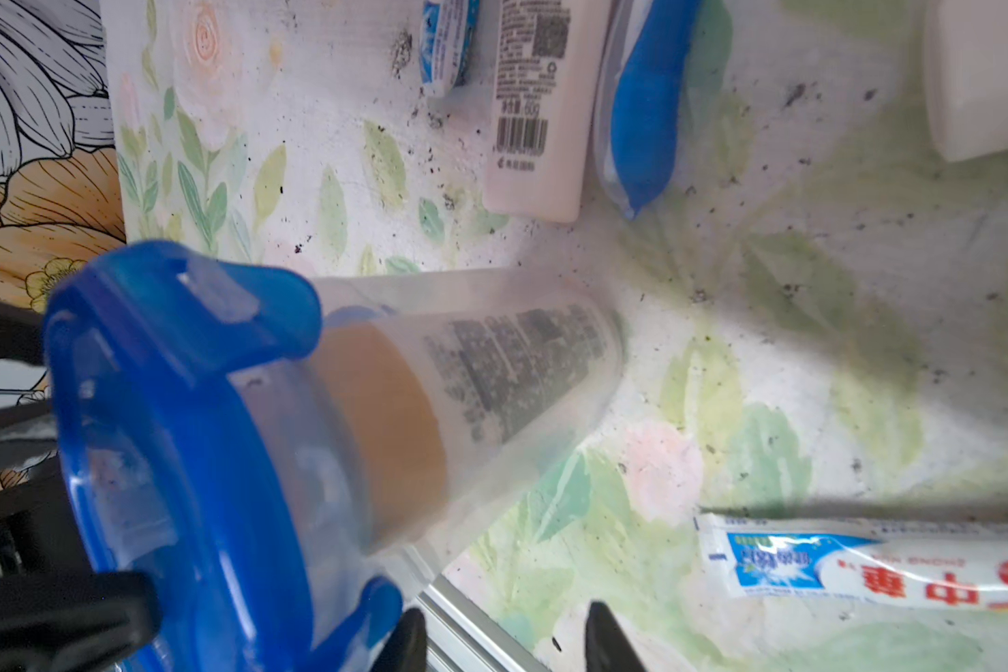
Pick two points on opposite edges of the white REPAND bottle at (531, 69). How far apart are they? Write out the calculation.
True size ≈ 3.3 cm
Edges: (496, 64), (596, 79)
Apparent size = √((596 − 496)² + (79 − 64)²) = 101 px
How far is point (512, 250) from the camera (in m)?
0.196
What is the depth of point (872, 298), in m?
0.130
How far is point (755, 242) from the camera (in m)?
0.144
